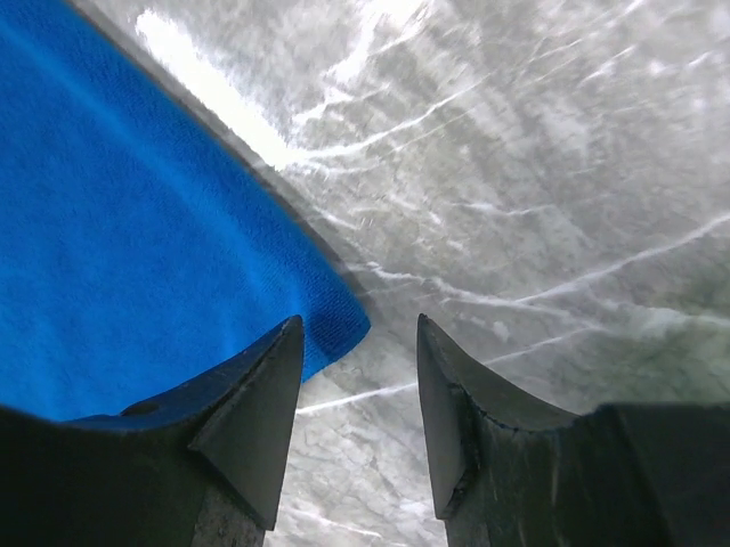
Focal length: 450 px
- Compute the depth of the spot at (62, 156) in camera coordinates. Answer in meters. Leave out the unit.
= 0.17
- Find the depth of the spot at (651, 130). Answer in meters. Leave out the unit.
= 0.14
- What's the as-the-crow-flies distance from the spot at (651, 130) to the spot at (62, 156) (meters)? Leave out the unit.
= 0.21
- Tell me the distance between the camera and the spot at (648, 67). Answer in meters. Leave out the unit.
= 0.13
